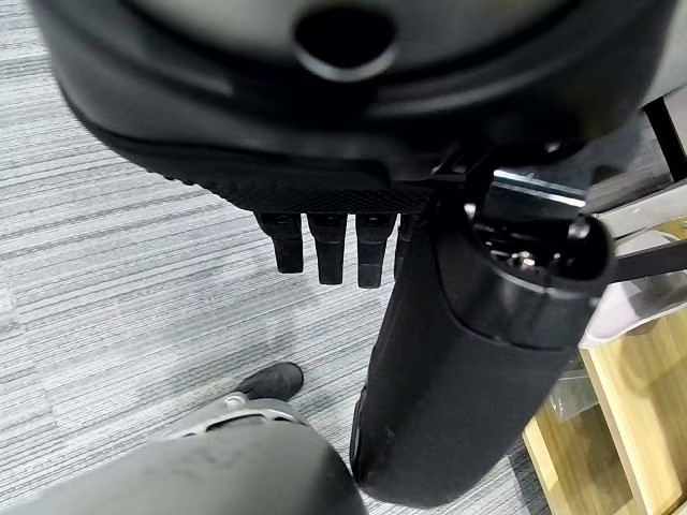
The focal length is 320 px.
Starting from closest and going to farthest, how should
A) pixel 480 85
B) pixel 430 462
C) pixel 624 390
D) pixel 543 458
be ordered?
pixel 480 85 → pixel 430 462 → pixel 624 390 → pixel 543 458

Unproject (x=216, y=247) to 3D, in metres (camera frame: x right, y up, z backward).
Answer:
(-0.235, 0.037, -0.537)

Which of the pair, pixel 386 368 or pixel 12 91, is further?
pixel 12 91

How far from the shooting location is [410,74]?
0.045 meters

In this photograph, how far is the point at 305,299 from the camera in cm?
56.7

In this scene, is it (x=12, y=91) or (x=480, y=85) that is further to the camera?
(x=12, y=91)

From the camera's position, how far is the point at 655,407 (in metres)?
0.421

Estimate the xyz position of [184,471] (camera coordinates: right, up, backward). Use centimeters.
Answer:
(-3.7, -4.3, -6.9)

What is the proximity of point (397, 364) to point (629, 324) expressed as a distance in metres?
0.457

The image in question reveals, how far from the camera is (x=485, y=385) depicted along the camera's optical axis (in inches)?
2.12

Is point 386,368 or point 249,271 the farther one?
point 249,271

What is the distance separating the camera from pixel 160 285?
0.511 m

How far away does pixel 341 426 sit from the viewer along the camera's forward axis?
22.08 inches

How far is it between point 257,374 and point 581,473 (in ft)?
1.949

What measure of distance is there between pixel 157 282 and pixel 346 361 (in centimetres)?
33.0

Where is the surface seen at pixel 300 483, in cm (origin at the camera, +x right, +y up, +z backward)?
(-1.5, -5.5, -8.4)

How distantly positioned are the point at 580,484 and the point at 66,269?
2.999 ft

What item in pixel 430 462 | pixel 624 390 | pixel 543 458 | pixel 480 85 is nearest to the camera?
pixel 480 85

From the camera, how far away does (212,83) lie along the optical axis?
46mm

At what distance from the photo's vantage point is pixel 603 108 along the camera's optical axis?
4.9 cm

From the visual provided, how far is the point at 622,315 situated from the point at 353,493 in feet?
1.437

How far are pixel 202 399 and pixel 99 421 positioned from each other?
0.466ft

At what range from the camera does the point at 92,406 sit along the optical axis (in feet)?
1.570
